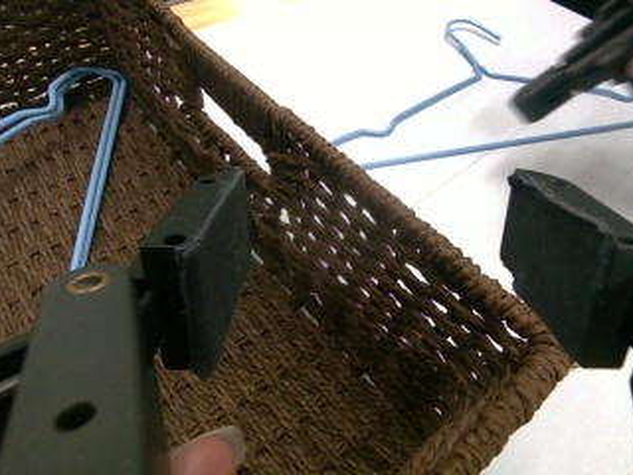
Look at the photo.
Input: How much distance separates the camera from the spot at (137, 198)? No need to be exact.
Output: 0.30 meters
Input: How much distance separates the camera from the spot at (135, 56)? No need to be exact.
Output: 0.31 meters
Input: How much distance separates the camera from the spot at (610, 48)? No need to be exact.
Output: 0.26 meters
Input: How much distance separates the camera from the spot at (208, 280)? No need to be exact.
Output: 0.09 meters
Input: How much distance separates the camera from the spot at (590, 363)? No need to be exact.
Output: 0.08 meters
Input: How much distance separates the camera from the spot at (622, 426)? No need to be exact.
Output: 0.22 meters
